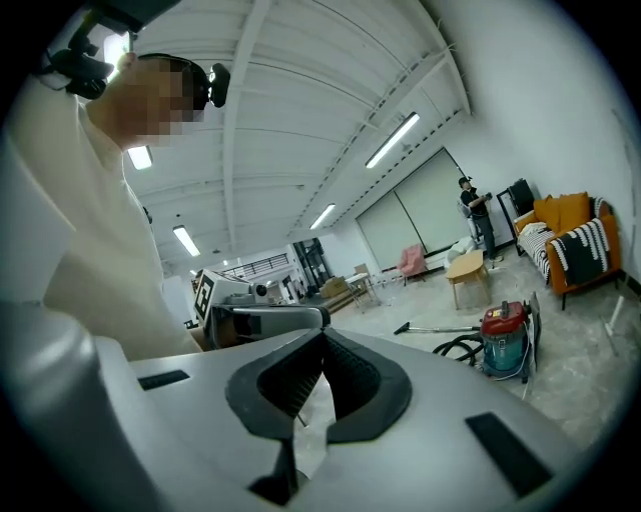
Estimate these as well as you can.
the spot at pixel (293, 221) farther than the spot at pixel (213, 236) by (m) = 1.29
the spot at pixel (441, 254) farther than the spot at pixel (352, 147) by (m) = 1.00
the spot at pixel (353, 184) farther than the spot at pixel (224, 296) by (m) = 3.44
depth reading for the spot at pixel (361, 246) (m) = 5.21
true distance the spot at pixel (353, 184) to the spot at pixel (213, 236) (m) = 3.54
